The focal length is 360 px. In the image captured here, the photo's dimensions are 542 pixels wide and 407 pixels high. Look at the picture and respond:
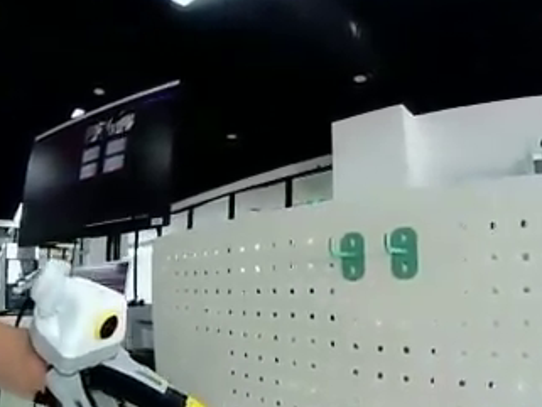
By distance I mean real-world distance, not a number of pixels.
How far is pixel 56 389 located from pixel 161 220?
1.753ft

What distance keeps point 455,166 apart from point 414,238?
272.8 cm

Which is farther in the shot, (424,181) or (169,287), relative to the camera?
(424,181)

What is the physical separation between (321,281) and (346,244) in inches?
1.82

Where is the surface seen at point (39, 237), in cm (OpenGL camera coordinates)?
(-67.8, -5.8, -88.5)

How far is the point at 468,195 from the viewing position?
0.856 feet

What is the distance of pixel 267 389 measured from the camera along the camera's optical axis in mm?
369

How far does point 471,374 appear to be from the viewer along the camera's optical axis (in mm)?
227

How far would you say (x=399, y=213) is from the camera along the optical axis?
30.1cm

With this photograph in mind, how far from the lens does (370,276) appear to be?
309 mm

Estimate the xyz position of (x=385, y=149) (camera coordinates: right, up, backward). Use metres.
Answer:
(0.937, 0.476, -2.867)

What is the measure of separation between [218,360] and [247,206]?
435.9 cm

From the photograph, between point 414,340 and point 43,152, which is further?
point 43,152

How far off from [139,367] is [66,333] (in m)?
0.091

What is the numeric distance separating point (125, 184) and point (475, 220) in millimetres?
732

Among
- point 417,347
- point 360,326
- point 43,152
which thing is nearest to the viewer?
point 417,347

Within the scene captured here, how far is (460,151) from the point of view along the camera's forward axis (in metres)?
2.622

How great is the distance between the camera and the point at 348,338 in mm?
311

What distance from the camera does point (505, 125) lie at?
7.781 ft

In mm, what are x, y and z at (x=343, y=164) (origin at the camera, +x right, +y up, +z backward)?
(634, 355, -3133)

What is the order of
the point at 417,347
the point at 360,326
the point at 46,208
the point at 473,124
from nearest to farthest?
the point at 417,347, the point at 360,326, the point at 46,208, the point at 473,124

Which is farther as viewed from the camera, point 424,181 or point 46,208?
point 424,181

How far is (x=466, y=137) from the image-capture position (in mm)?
2598
